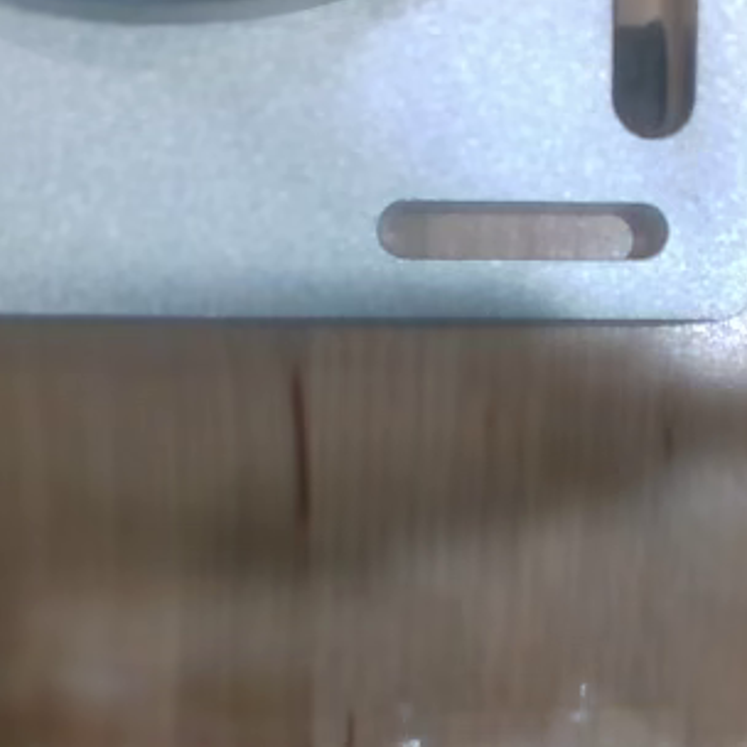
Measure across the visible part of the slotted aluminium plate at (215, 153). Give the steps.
Real size ≈ 2.9 cm
Edges: (219, 25), (219, 313)
Size in the image = 313 - 25 = 288 px
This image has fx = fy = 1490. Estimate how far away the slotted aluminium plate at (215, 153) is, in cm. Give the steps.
Depth = focal length * real size / size in the image = 1490 * 2.9 / 288 = 15.0 cm
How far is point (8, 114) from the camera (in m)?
0.156
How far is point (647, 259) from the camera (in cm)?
16.5
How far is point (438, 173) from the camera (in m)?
0.161
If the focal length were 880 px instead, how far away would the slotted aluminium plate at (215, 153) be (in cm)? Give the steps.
Depth = focal length * real size / size in the image = 880 * 2.9 / 288 = 8.9 cm
